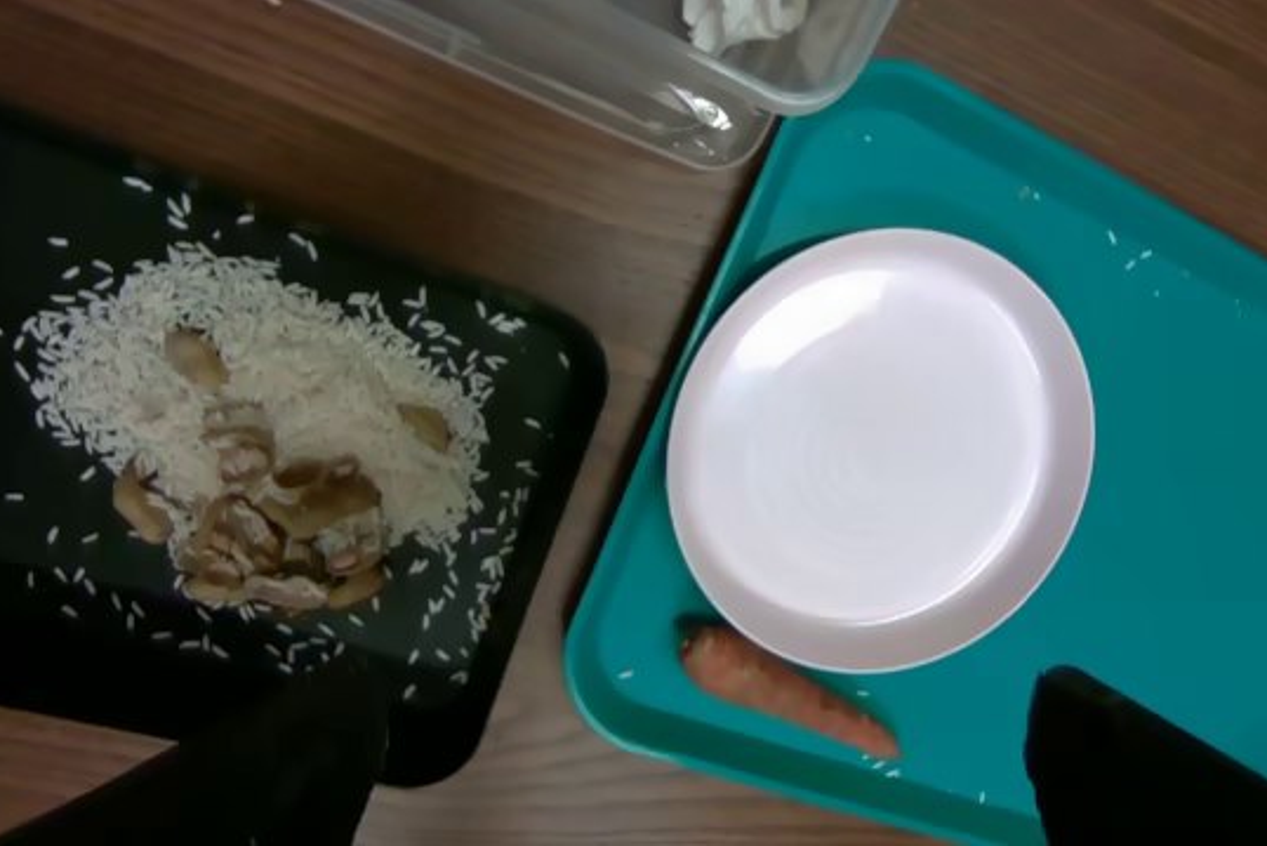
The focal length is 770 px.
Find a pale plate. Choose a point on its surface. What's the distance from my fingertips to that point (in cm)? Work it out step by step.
Where the fingertips would meet: pixel (700, 695), depth ≈ 9.5 cm
Pale plate: pixel (881, 455), depth ≈ 33.2 cm
Ahead = object depth − fingertip depth = 33.2 − 9.5 = 23.7 cm
Right of the fingertips ≈ 7.6 cm
Down from the fingertips ≈ -2.0 cm
Distance = √(ahead² + right² + down²) = √(23.7² + 7.6² + (-2.0)²) = 25.0 cm
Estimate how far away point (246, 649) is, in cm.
29.6
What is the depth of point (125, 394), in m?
0.270
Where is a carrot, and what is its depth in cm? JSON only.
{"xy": [735, 670], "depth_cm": 31.3}
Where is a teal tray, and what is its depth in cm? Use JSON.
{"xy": [1232, 597], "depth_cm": 38.6}
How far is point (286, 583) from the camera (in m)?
0.287
